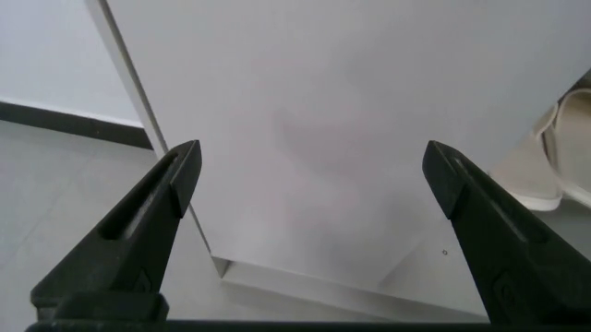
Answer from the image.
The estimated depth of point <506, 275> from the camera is 3.1 in.
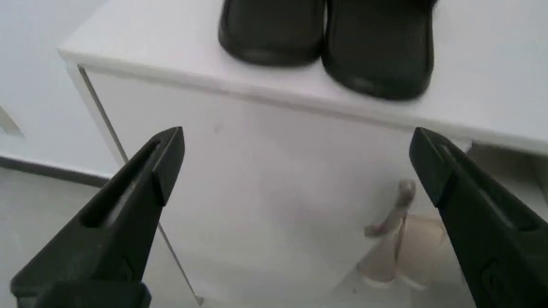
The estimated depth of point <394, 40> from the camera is 7.8 in.
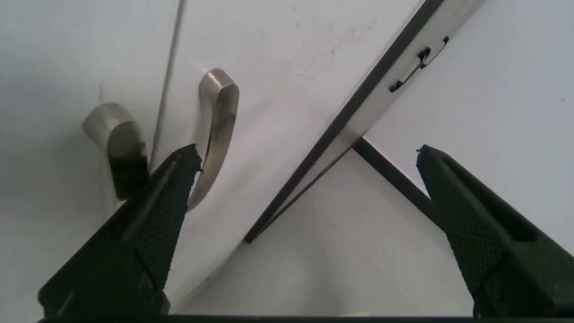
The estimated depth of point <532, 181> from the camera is 35.2 in.
